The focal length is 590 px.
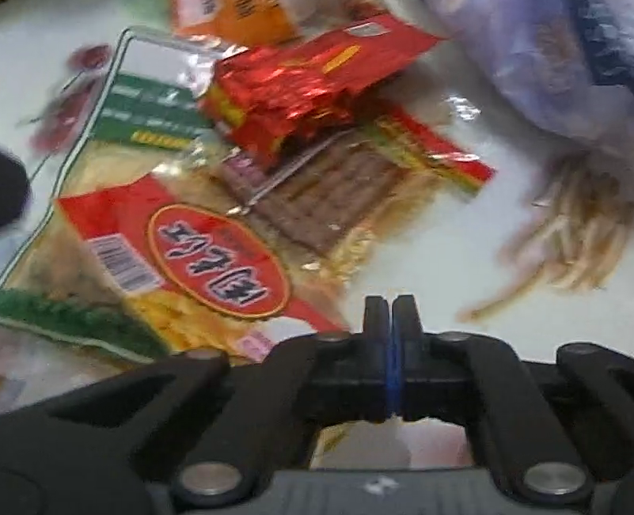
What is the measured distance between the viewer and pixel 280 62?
0.766 ft

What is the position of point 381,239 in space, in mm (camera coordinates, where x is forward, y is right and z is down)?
(216, 24, -7)

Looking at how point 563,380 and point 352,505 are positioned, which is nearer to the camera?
point 352,505

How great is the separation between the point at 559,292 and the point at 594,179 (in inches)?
2.36

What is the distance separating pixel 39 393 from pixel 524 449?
173mm

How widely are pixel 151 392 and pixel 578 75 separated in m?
0.186

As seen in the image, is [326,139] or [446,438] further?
[326,139]

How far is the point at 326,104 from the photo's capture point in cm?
22.3

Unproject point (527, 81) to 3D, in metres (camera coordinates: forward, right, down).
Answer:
(0.214, 0.083, -0.069)

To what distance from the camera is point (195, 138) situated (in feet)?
0.764

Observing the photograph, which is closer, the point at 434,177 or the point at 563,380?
the point at 563,380

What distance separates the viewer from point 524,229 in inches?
8.54

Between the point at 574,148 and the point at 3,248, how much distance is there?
0.804ft

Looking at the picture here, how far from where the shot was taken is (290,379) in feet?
0.282

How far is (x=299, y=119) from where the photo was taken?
220 mm

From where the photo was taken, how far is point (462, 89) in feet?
0.830

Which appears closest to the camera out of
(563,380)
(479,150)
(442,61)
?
(563,380)

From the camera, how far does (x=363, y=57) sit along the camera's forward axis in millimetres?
238

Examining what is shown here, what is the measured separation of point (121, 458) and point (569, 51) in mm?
200

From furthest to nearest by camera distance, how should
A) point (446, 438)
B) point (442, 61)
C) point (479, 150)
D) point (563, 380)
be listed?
point (442, 61) > point (479, 150) > point (446, 438) > point (563, 380)

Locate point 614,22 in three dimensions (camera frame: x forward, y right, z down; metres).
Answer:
(0.181, 0.108, -0.084)

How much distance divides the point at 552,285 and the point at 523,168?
2.18 inches

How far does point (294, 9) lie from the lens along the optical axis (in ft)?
0.850
